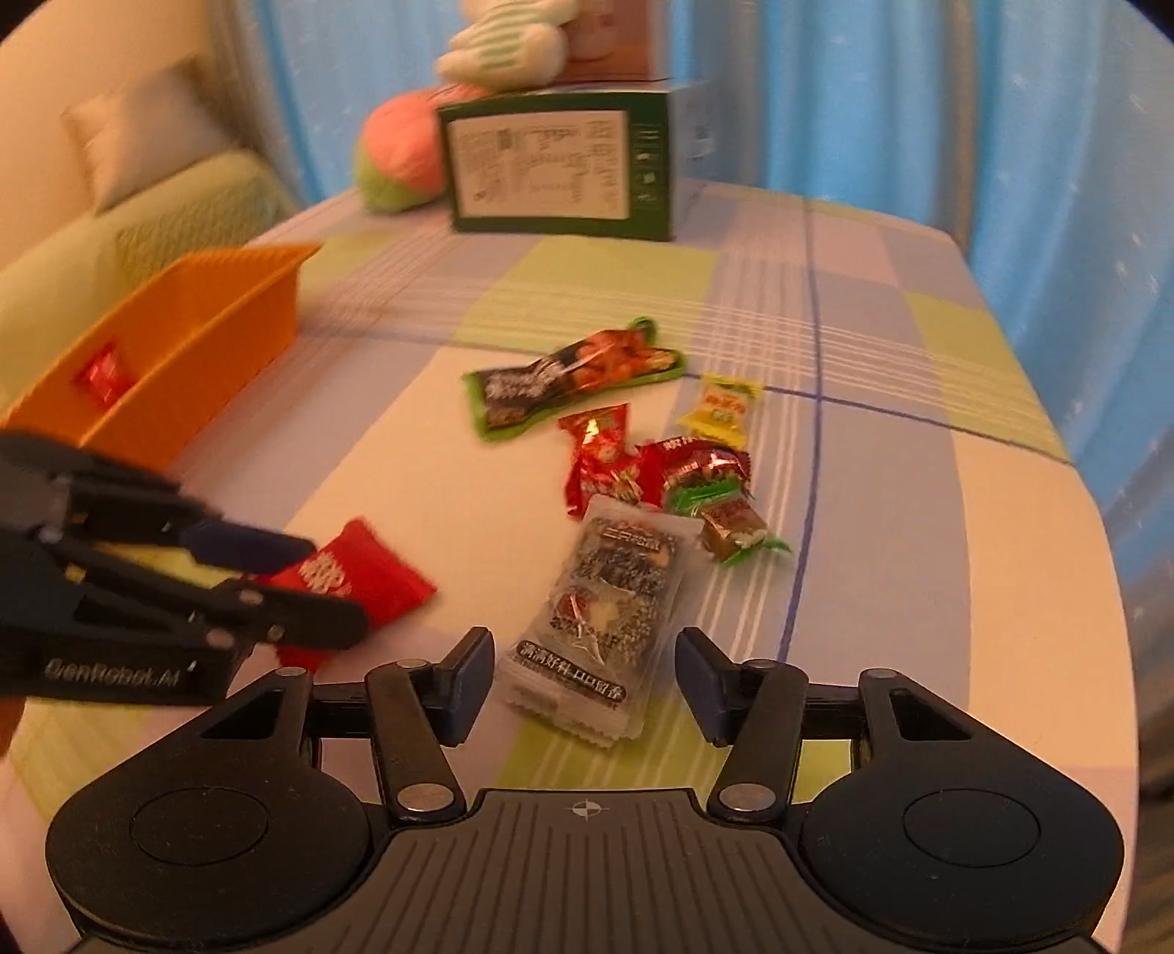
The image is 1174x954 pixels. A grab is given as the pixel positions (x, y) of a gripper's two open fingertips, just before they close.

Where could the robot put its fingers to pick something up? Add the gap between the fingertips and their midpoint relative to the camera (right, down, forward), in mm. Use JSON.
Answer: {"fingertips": [[546, 496], [691, 649]], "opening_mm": 86, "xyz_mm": [9, 21, 198]}

